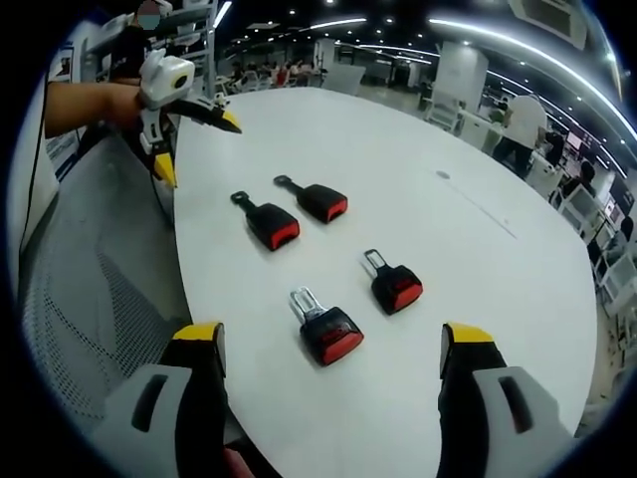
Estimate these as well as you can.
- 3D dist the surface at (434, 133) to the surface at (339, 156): 69 centimeters.
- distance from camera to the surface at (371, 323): 23 centimeters.
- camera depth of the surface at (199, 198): 36 centimeters.
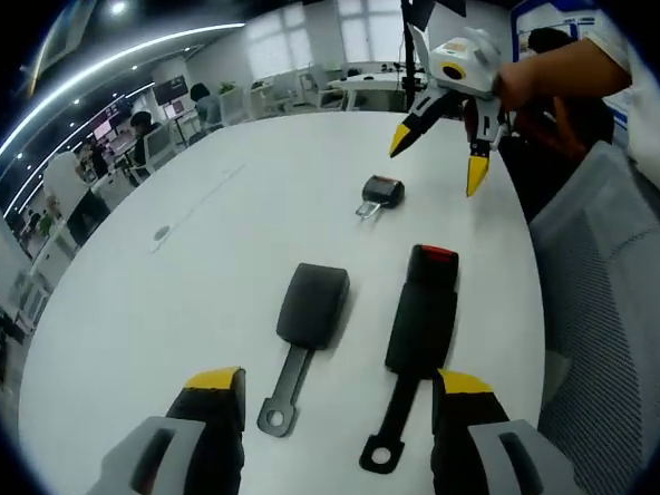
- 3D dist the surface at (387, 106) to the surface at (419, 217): 265 centimeters.
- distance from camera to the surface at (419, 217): 28 centimeters.
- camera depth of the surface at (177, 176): 54 centimeters.
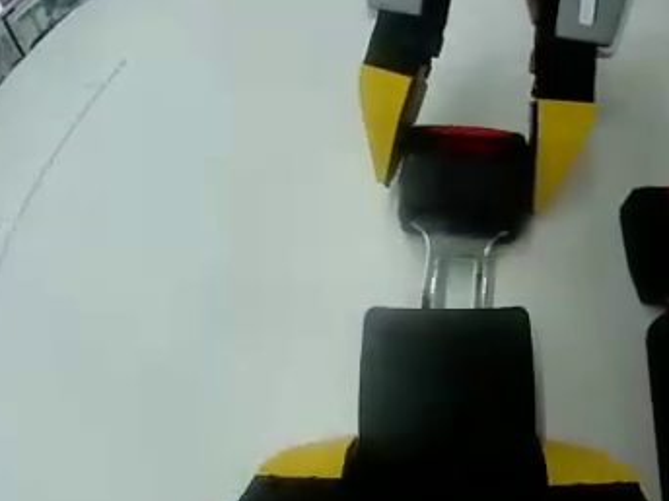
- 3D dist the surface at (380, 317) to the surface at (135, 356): 12 centimeters.
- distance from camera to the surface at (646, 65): 19 centimeters.
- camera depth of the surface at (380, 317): 11 centimeters.
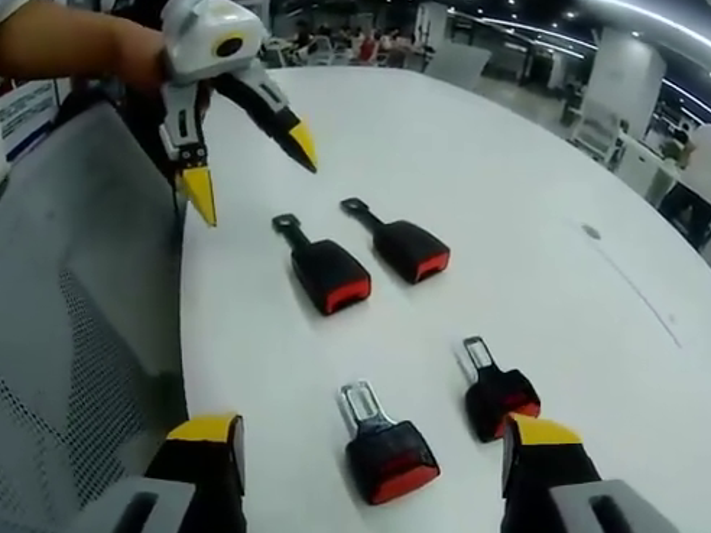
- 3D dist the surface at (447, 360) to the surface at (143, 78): 37 centimeters.
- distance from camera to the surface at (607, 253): 43 centimeters.
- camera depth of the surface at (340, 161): 51 centimeters.
